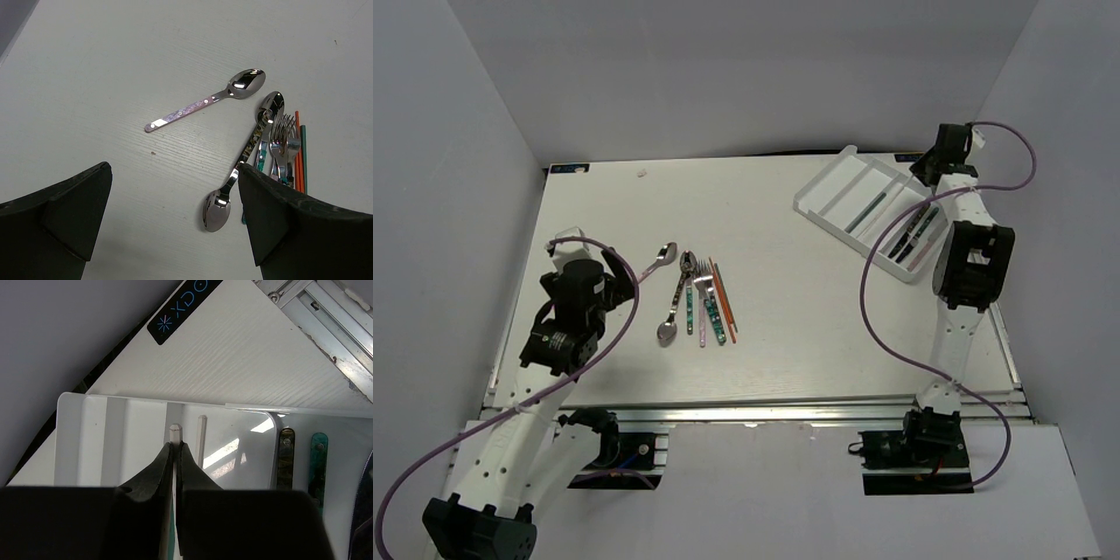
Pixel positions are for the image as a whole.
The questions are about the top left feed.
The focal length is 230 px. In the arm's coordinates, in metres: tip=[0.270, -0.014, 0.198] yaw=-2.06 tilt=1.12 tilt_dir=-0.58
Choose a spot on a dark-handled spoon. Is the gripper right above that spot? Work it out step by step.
Dark-handled spoon: pixel (233, 180)
Where the gripper would land: (153, 182)
Offset right in the image ≈ 0.118 m
Offset up in the image ≈ 0.004 m
Image right, in the arm's axes = (cos(yaw), sin(yaw)) = (cos(-2.06), sin(-2.06)) = (-0.470, -0.883)
Image up, in the arm's axes = (-sin(yaw), cos(yaw)) = (0.883, -0.470)
Move = offset right × image right + offset up × image up = 0.118 × (-0.470, -0.883) + 0.004 × (0.883, -0.470) = (-0.052, -0.106) m
Target = tip + move = (0.270, -0.014) + (-0.052, -0.106) = (0.218, -0.120) m
Distance to move = √((-0.052)² + (-0.106)²) = 0.118 m
Lined up (within 0.02 m)? 0.118 ≥ 0.02, so no
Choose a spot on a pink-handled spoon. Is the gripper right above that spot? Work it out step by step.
Pink-handled spoon: pixel (205, 103)
Where the gripper would land: (153, 182)
Offset right in the image ≈ 0.075 m
Offset up in the image ≈ 0.124 m
Image right, in the arm's axes = (cos(yaw), sin(yaw)) = (cos(-2.06), sin(-2.06)) = (-0.470, -0.883)
Image up, in the arm's axes = (-sin(yaw), cos(yaw)) = (0.883, -0.470)
Move = offset right × image right + offset up × image up = 0.075 × (-0.470, -0.883) + 0.124 × (0.883, -0.470) = (0.074, -0.125) m
Target = tip + move = (0.270, -0.014) + (0.074, -0.125) = (0.344, -0.139) m
Distance to move = √(0.074² + (-0.125)²) = 0.145 m
Lined up (within 0.02 m)? 0.145 ≥ 0.02, so no
